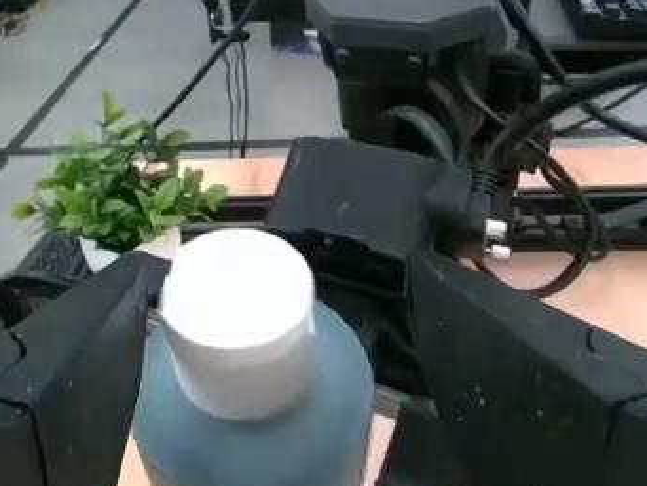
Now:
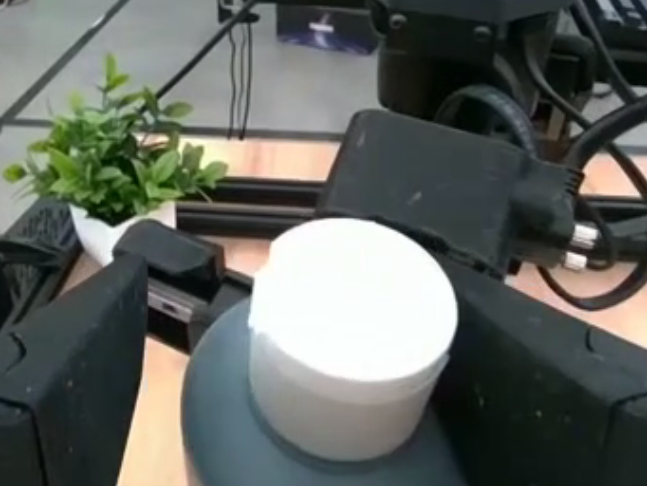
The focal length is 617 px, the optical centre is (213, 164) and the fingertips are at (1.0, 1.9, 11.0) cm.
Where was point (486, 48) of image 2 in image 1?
[421, 74]
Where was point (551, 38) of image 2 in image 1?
[485, 59]
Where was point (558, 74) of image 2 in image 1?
[504, 87]
